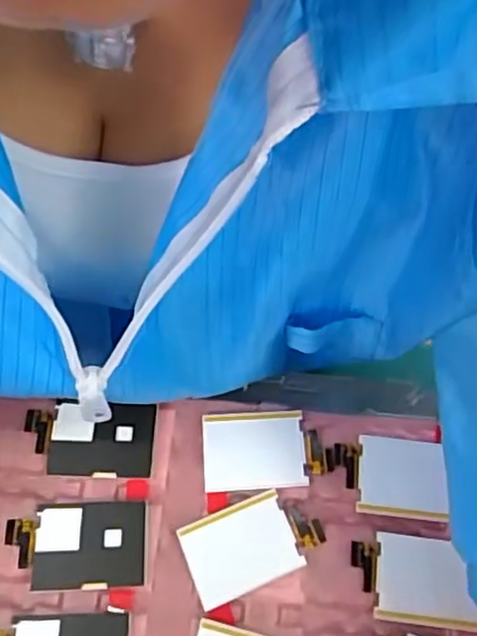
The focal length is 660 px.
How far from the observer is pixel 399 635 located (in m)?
0.277

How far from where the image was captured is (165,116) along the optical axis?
242 millimetres

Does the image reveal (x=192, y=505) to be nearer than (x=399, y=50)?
No

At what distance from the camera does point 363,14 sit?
0.478ft

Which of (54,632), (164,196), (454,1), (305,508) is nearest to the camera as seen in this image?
(454,1)

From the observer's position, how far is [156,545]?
0.956ft

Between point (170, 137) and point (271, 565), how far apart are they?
18.0 centimetres

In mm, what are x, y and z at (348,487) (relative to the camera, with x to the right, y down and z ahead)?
(49, 76, 297)

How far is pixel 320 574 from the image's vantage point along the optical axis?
11.21 inches

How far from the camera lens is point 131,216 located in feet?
0.821

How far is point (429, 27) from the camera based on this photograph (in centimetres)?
14.1

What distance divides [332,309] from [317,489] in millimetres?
85

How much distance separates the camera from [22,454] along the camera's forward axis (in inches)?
11.86

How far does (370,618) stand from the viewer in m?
0.282

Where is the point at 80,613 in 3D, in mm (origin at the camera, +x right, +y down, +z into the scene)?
(-65, 122, 279)

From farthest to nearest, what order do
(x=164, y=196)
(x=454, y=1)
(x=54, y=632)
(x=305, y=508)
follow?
(x=305, y=508), (x=54, y=632), (x=164, y=196), (x=454, y=1)

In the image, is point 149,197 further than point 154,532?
No

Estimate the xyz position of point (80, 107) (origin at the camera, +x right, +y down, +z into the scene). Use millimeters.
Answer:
(-61, -81, 255)

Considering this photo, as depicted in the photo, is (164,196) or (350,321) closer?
(164,196)

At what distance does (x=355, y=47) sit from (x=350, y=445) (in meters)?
0.200

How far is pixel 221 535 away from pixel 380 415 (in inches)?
3.68

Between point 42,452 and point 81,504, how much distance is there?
30 millimetres

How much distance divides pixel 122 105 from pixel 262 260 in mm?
81
